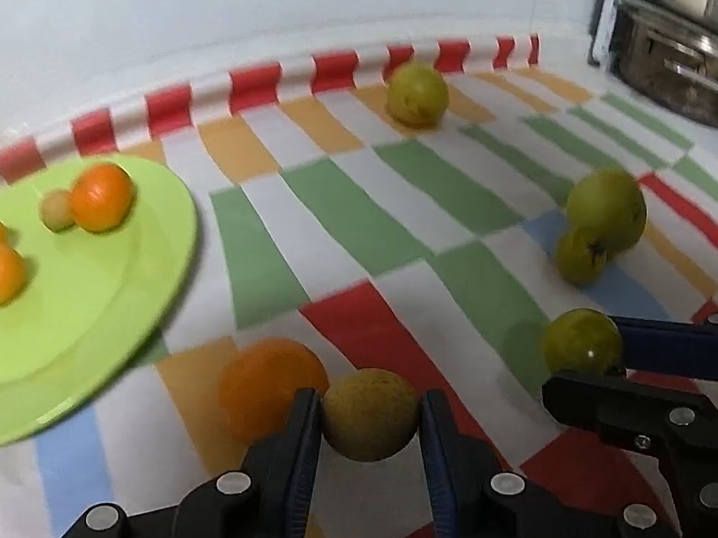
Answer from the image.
Q1. After a vertical flip (top swapped with bottom), which half of the image would the little greenish fruit near (58, 210) be in, right or left?
A1. Left.

Q2. If the photo were rotated 180 degrees, would the large orange near (270, 384) be to the right or left of the green fruit near (583, 340)?
A2. Right.

Q3. If the small yellow-brown fruit near (370, 412) stays put and the green fruit near (583, 340) is nudged sideways toward it, is the green fruit near (583, 340) nudged right or left?
A3. Left.

Q4. From the camera's view, to catch the large orange near (270, 384) before it topples sideways into the little greenish fruit near (58, 210), put the support on its right or left side?
A4. Left.

